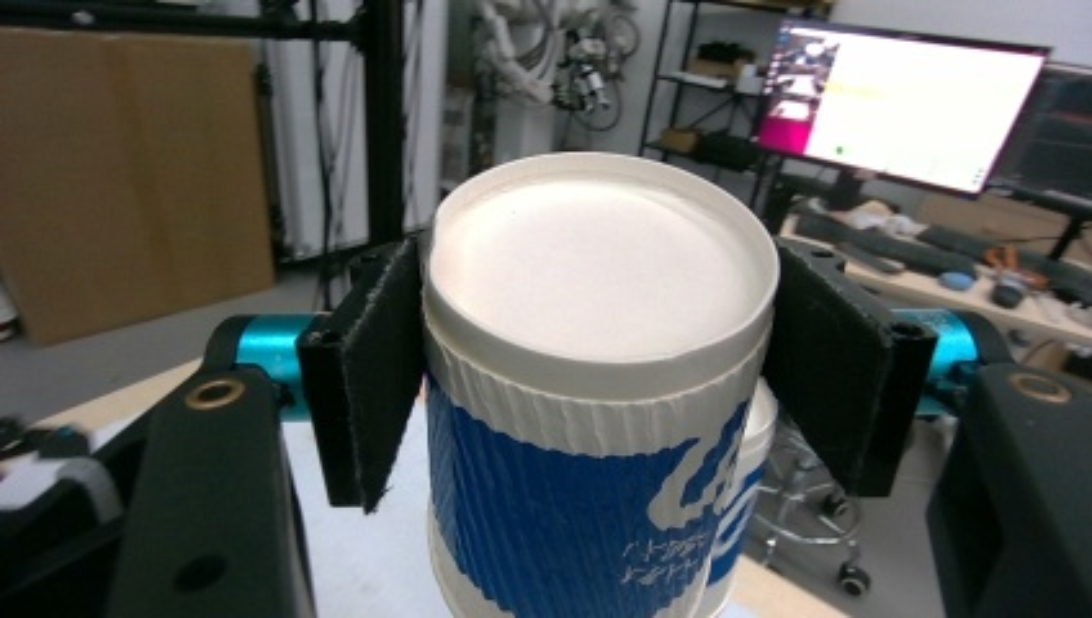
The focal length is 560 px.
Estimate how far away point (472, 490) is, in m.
0.092
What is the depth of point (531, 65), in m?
3.002
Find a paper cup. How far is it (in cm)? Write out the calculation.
Location: (601, 263)
Opposite edges: (431, 386), (753, 386)
Apparent size = 753 - 431 = 322 px
Actual size ~ 5.1 cm
Depth = focal length * actual size / apparent size = 560 * 5.1 / 322 = 8.9 cm
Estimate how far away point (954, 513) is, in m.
0.069
